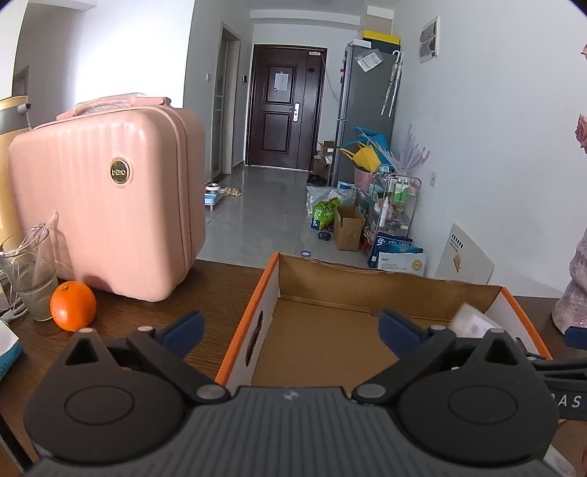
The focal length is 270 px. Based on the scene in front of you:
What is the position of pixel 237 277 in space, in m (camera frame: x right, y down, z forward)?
(-0.078, 0.047, 0.387)

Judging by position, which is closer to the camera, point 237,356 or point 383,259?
point 237,356

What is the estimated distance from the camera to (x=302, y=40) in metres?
3.386

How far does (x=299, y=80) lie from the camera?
3.744 meters

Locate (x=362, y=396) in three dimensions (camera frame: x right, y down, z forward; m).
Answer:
(0.017, 0.037, 0.058)

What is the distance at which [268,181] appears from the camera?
371.9 centimetres

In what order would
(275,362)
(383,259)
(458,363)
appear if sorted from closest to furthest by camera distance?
(458,363) → (275,362) → (383,259)

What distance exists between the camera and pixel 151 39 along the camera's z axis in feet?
5.766

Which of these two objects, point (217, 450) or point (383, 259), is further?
point (383, 259)

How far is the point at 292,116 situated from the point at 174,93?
7.761ft

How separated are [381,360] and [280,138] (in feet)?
14.278

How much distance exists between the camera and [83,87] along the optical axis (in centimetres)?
194.4

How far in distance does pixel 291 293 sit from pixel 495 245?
94.1cm

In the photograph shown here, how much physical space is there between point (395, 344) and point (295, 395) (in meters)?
0.072

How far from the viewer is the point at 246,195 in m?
3.096

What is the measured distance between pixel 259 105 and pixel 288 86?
554 mm

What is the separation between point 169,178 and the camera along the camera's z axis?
0.829ft

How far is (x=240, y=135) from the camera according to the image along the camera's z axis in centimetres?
395.4

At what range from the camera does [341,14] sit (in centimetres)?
291.9

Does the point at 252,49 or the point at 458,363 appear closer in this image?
the point at 458,363

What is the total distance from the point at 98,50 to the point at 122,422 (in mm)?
3346

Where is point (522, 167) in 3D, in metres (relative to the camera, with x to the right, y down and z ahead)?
(0.822, -0.276, 0.690)

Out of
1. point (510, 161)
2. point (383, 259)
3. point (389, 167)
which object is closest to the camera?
point (510, 161)
